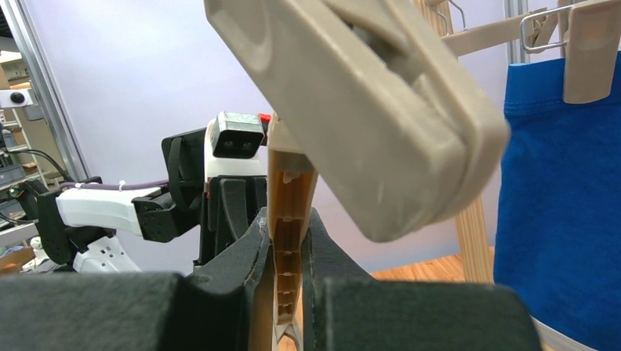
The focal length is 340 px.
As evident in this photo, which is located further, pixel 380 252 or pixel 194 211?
pixel 380 252

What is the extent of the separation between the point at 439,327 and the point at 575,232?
0.819 feet

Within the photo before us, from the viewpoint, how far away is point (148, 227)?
0.42m

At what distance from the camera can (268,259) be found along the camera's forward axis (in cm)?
10.1

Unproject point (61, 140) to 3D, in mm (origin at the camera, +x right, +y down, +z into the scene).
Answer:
(-559, -78, 738)

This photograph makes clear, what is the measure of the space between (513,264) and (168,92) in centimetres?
71.9

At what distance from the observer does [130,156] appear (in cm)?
76.8

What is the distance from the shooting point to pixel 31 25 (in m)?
0.69

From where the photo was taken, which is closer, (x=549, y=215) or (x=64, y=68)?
(x=549, y=215)

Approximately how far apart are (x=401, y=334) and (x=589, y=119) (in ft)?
0.78

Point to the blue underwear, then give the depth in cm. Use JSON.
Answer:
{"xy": [572, 197], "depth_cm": 21.7}

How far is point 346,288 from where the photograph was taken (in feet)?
0.11

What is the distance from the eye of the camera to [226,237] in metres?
0.29

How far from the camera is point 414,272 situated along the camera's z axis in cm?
80.5

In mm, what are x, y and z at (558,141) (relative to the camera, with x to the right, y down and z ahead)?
(154, -21, 210)

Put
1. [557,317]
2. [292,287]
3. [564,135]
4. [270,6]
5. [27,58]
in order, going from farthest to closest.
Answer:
1. [27,58]
2. [557,317]
3. [564,135]
4. [292,287]
5. [270,6]

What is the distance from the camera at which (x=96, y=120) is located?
744 millimetres

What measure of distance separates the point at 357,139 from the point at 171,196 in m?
0.40
